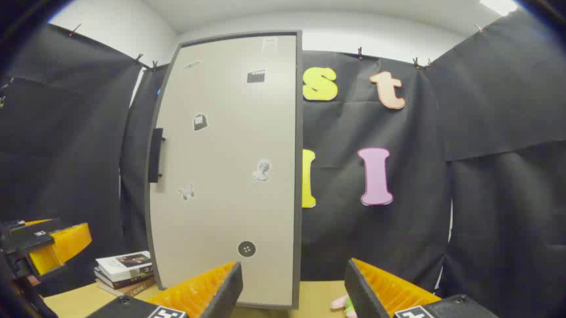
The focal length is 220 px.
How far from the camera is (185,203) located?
0.448 meters

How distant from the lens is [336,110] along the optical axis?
1122 millimetres

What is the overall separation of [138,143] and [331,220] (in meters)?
1.267

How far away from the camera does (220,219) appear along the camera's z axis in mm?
440

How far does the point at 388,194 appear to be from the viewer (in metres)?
0.972

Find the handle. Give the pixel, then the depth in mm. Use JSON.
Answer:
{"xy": [155, 155], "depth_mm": 452}

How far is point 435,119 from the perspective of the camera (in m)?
0.920

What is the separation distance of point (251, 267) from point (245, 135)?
34.6 centimetres

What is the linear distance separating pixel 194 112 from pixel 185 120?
3.2 cm

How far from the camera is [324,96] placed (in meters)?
1.131

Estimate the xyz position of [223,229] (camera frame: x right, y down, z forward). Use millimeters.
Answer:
(-136, 178, 436)

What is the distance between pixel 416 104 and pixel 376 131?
0.977 feet

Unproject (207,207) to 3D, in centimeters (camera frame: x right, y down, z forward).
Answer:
(-17.3, 12.1, 44.6)

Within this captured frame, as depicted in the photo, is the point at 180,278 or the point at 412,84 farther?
the point at 412,84

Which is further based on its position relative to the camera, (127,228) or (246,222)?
(127,228)

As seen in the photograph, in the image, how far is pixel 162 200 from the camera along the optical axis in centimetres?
45.0

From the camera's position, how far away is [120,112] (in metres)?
1.044
